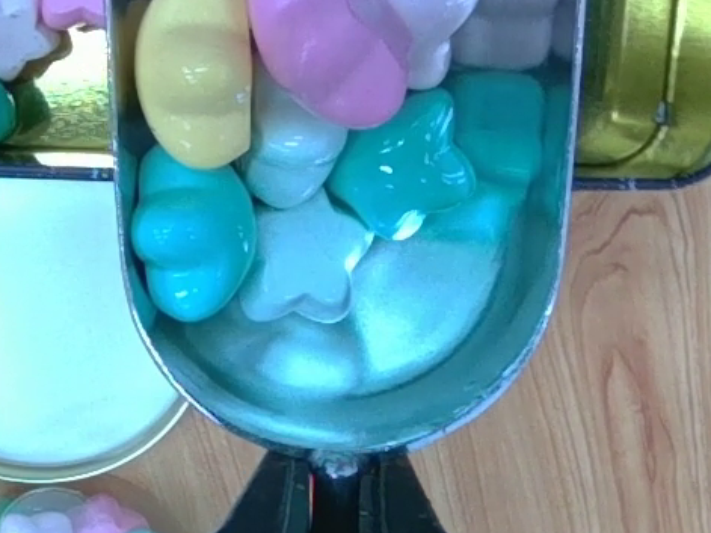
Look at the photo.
Query: Tell me the distance from the viewpoint to the surface at x=44, y=515.
A: 34.2 centimetres
B: 17.0 centimetres
C: 48.6 centimetres
D: 24.1 centimetres
Result: D
Query: Quick check: how far is the surface at x=595, y=496 from the surface at x=385, y=509?
A: 14.6 centimetres
B: 21.2 centimetres
Result: B
Query: Is the surface at x=545, y=432 at less than 60 centimetres from the camera?
A: No
B: Yes
Result: B
Query: How far into the scene is the surface at x=595, y=496, counting from the camera?
A: 30.6 centimetres
B: 54.6 centimetres
C: 17.1 centimetres
D: 9.6 centimetres
Result: A
Query: What's the depth to the surface at x=384, y=515?
A: 10.9 centimetres
B: 3.4 centimetres
C: 6.1 centimetres
Result: A
Query: How far does the camera sit from the surface at x=385, y=509?
A: 11.1 centimetres
B: 5.9 centimetres
C: 3.1 centimetres
D: 21.1 centimetres
Result: A
Query: Depth-wise, which is further back, the surface at x=470, y=514 or the surface at x=366, y=399?
A: the surface at x=470, y=514
B: the surface at x=366, y=399
Result: A
Query: distance the surface at x=366, y=399 and the surface at x=384, y=515
Result: 1.3 centimetres
